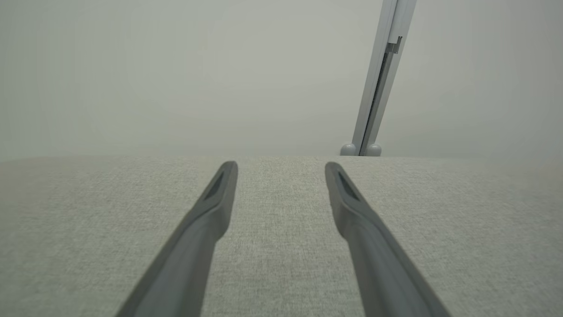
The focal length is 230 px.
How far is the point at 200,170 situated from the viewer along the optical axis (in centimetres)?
27.2

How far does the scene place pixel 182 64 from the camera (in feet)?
1.64

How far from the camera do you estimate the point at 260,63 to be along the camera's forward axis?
0.50 metres

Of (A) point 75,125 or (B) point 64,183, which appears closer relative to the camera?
(B) point 64,183

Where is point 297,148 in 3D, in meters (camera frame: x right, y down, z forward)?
(0.043, -0.027, 0.617)

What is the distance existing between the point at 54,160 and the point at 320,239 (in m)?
0.35

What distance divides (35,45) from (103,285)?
0.62 metres

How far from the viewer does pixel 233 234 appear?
183 mm

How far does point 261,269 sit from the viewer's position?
0.516ft

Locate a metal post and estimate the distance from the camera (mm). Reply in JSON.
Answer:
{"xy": [381, 84], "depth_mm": 545}

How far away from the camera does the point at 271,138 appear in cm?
60.0

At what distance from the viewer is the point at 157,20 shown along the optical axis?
17.94 inches

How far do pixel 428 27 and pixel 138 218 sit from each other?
615 mm

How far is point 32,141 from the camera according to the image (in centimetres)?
59.0

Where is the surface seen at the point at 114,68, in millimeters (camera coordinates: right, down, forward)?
(-367, -198, 501)

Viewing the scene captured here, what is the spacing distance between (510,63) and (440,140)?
0.23m

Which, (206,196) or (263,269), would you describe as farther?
(263,269)

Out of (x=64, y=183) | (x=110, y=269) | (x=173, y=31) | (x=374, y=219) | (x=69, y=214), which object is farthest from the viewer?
(x=173, y=31)
